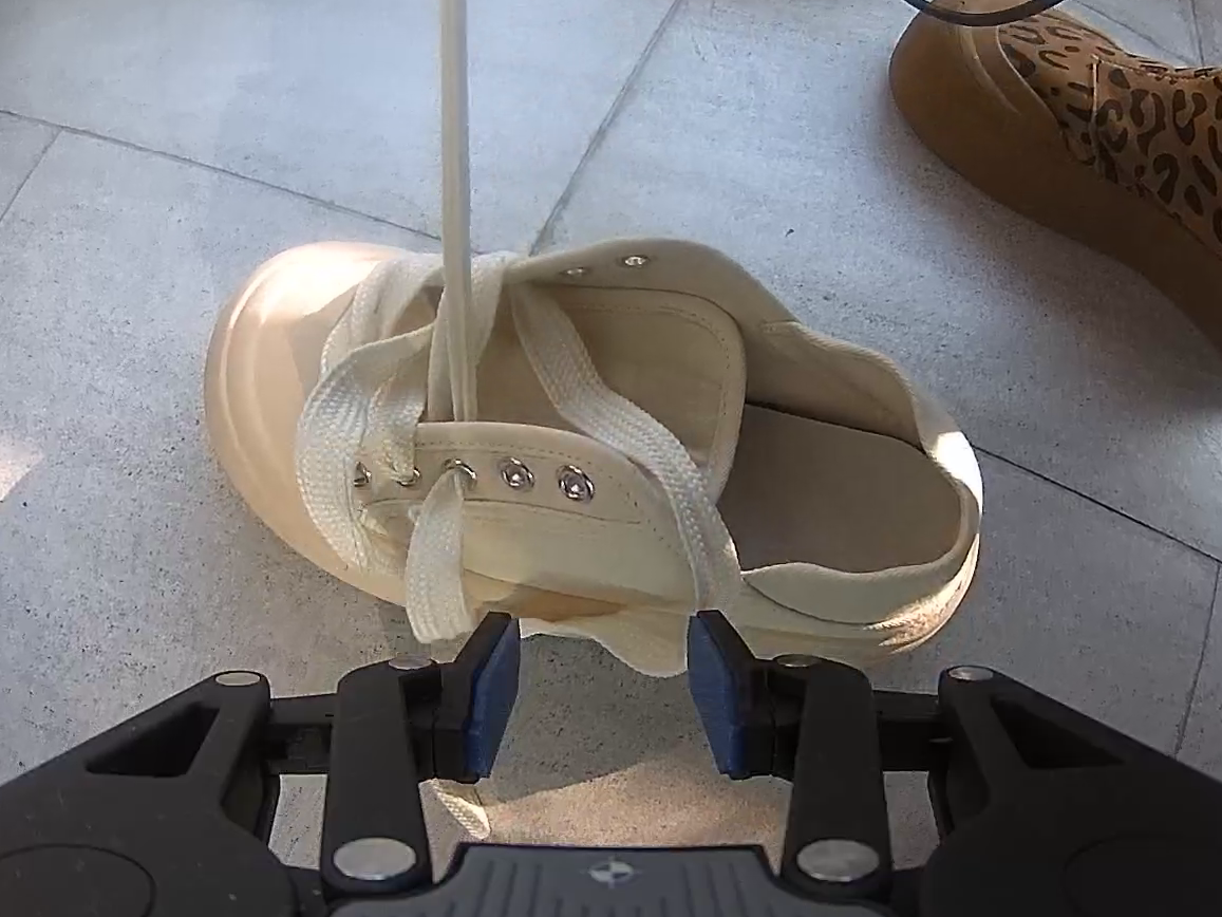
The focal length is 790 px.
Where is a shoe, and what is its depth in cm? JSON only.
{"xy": [664, 447], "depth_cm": 17.9}
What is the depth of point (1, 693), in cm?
24.6
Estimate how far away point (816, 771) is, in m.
0.084
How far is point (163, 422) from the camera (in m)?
0.280
